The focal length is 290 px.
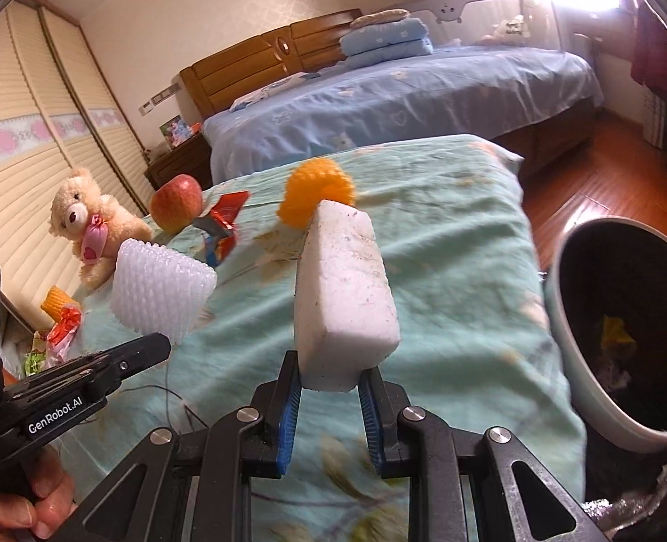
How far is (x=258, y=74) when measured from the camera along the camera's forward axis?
1.97m

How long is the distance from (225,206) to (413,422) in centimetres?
28.3

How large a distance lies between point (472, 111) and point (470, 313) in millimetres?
695

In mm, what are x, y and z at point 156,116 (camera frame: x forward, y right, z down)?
(1852, -1468, -1323)

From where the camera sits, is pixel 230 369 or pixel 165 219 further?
pixel 165 219

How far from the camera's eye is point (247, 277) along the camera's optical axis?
0.25 m

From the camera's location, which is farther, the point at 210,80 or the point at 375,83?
the point at 210,80

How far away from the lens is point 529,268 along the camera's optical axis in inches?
6.25

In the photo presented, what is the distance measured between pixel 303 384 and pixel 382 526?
0.07 meters

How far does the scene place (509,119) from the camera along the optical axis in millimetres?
660

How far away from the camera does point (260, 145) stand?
0.52 m

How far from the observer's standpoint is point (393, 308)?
10.1cm

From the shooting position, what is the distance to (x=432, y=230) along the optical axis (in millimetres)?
205

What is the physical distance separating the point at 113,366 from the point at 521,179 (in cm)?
117.6

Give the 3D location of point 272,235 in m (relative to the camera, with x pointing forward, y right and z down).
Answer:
(0.291, -0.062, -0.037)

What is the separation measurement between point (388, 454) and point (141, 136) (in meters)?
2.72

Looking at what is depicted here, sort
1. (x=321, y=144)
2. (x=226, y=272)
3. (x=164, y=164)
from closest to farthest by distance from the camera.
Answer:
(x=226, y=272) < (x=321, y=144) < (x=164, y=164)

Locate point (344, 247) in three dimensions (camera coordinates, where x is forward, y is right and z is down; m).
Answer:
(0.116, 0.004, -0.009)

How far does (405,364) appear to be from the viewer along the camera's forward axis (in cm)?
14.3

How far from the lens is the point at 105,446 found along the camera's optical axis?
0.511 ft

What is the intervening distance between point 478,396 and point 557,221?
0.99 m

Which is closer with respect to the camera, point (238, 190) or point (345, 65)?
point (238, 190)

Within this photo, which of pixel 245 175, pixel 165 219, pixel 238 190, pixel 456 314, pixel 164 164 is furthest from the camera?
pixel 164 164
